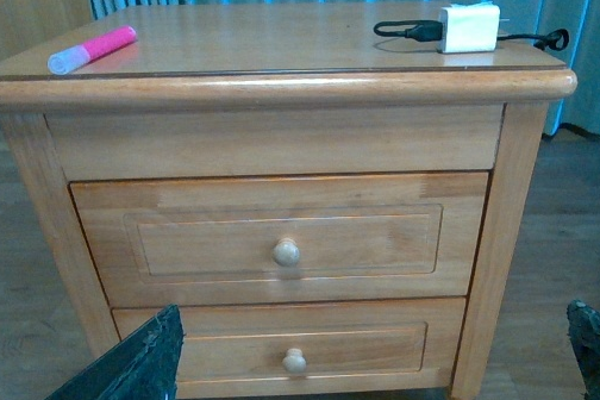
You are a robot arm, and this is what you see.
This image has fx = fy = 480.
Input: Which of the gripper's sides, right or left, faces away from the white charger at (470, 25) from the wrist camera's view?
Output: left
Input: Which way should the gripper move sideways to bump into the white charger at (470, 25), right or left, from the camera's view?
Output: right
